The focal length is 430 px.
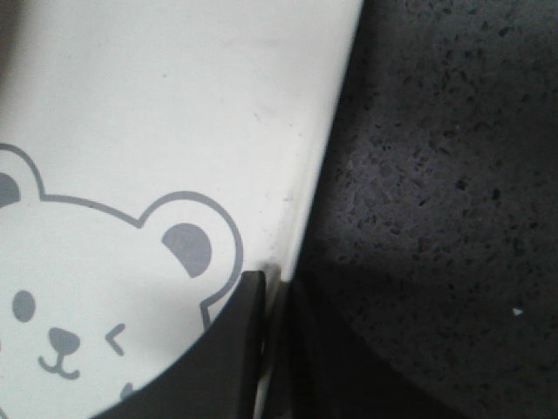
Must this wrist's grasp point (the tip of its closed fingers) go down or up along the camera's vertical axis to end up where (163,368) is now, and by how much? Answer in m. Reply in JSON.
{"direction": "down", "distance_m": 0.024}

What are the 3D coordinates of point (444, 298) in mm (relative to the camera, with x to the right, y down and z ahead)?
(45, 28, 118)

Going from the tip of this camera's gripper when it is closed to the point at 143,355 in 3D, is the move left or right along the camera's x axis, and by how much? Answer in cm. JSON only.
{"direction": "left", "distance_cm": 4.3}

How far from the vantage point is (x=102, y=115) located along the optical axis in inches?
5.40

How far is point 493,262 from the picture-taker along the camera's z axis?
11.5cm

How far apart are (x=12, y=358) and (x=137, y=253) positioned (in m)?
0.06

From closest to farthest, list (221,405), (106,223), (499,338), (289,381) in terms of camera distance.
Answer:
1. (221,405)
2. (289,381)
3. (499,338)
4. (106,223)

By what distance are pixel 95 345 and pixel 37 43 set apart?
0.10 metres

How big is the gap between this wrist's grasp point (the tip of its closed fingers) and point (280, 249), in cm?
1.6

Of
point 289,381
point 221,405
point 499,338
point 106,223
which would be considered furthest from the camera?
point 106,223

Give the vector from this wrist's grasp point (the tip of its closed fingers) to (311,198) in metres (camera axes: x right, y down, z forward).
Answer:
(0.010, -0.029, 0.005)

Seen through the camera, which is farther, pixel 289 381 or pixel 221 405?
pixel 289 381

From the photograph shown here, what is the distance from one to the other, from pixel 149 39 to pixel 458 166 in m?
0.10

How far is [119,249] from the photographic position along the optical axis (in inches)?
5.40

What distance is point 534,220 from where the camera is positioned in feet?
0.37

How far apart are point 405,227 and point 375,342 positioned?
34 millimetres

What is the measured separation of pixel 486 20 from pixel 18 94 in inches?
5.60

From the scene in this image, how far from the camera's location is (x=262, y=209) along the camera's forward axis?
5.04 inches

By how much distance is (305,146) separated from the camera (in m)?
0.13

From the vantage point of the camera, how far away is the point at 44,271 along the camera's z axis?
14.3 cm

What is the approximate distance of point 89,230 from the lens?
0.456 feet

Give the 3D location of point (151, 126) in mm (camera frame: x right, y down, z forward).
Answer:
(-39, -21, 134)

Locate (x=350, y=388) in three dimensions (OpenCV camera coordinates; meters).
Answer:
(0.011, 0.029, 0.066)

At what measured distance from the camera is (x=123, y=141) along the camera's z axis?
0.14 meters

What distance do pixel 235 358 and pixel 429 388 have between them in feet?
0.23

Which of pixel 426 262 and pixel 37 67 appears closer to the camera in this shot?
pixel 426 262

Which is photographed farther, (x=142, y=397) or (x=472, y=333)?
(x=472, y=333)
